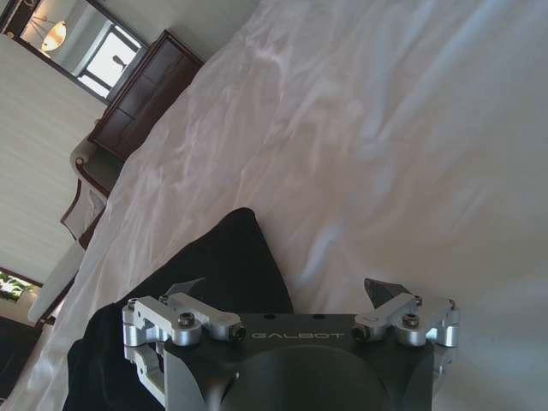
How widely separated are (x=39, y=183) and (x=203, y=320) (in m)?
4.053

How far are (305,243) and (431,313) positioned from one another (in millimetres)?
163

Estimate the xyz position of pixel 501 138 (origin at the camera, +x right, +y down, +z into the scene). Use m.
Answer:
(0.141, -0.043, 0.204)

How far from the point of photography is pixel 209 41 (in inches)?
122.43

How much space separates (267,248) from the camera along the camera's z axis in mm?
303

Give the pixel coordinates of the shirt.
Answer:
(214,275)

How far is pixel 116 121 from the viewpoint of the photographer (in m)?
2.842

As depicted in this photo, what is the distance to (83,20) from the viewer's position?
110.74 inches

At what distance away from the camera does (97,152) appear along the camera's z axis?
297.4 centimetres

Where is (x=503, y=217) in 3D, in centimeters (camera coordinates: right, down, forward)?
(12.6, 0.4, 18.0)

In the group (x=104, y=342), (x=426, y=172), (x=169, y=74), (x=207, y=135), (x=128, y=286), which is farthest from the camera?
(x=169, y=74)

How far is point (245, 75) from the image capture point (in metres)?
0.770

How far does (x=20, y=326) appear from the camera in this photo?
423.5cm

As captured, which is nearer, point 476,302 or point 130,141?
point 476,302

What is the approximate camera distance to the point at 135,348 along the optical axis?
0.502 ft

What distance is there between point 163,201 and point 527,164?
0.588 metres

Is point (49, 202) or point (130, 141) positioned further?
point (49, 202)

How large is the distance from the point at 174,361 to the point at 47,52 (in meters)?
3.619
